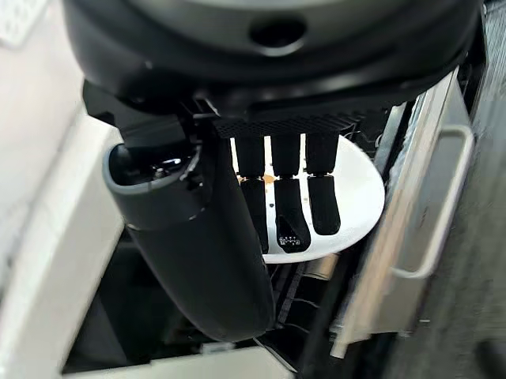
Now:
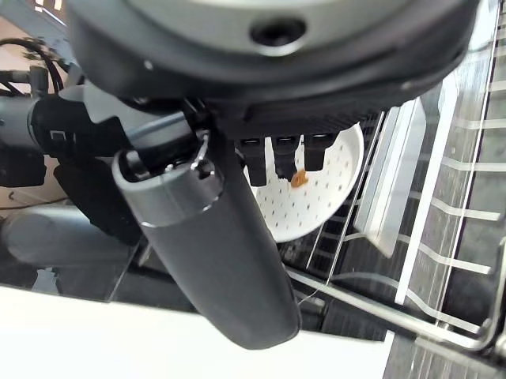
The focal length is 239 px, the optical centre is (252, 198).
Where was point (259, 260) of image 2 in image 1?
on the gripper
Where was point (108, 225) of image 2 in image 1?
[162, 342]
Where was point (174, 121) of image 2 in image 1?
moved
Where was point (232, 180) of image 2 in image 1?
on the gripper
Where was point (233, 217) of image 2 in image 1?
on the gripper
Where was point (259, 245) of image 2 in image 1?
on the gripper
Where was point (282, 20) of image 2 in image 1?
on the gripper
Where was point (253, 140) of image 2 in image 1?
on the gripper
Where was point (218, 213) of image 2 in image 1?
on the gripper
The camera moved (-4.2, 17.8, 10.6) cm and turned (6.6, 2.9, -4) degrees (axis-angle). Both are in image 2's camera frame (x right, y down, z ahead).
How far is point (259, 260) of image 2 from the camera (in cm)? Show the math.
In image 1: it moves with the camera, so can't triangulate
Depth ≈ 8.8 cm
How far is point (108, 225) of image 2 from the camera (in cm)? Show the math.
In image 1: (162, 342)
Lens distortion: small
Corrected for the turn = (162, 342) rotated by (-6.6, -2.9, 4) degrees = (128, 378)
Shift in y = 378 - 225 = 153 px
Pixels from centre = 378 - 198 = 180 px
Depth = (focal length · move down - pixels from centre · move ahead) / shift = (239 · 17.8 - 180 · 10.6) / 153 = (4254.2 - 1908) / 153 = 2346.2 / 153 = 15.3 cm
